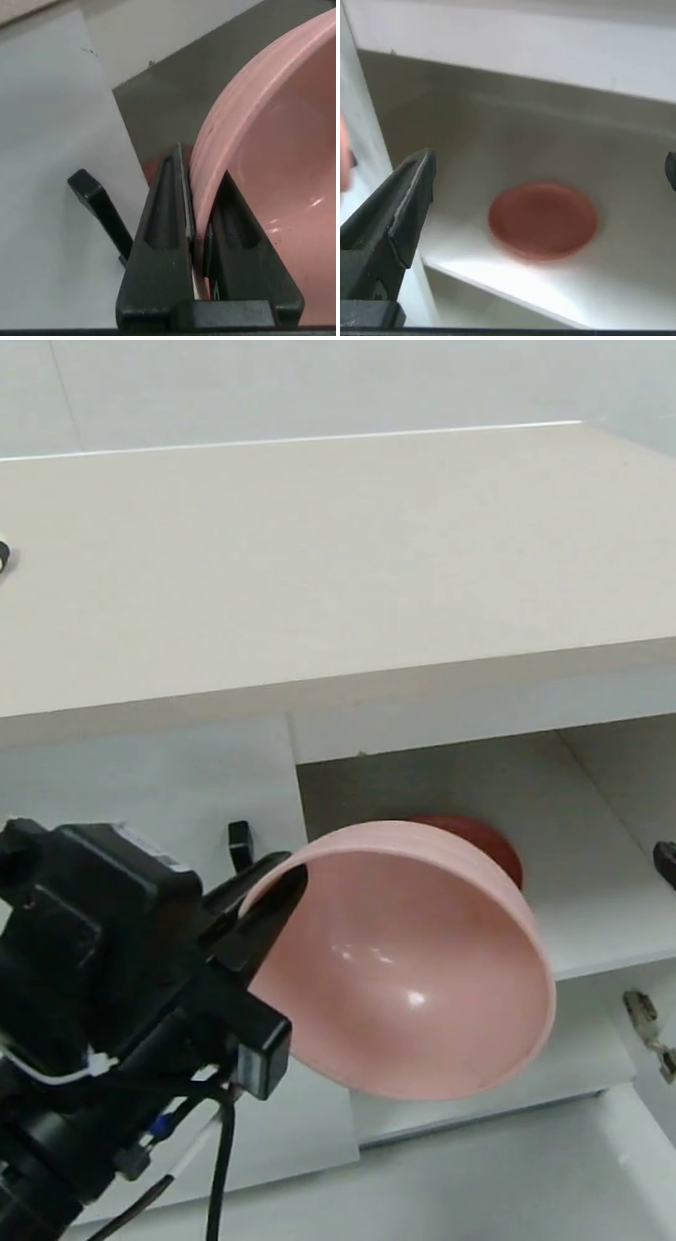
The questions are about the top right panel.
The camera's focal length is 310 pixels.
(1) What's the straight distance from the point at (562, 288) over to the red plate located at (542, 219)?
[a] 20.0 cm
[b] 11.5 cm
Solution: b
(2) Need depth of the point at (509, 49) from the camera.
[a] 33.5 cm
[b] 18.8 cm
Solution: b
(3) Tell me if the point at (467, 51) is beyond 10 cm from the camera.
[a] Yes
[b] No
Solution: a
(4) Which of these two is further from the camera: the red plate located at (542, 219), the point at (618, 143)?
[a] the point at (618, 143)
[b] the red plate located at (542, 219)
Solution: a
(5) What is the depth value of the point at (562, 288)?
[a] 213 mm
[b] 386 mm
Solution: b
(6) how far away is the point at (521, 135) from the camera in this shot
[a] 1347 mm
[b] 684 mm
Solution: b
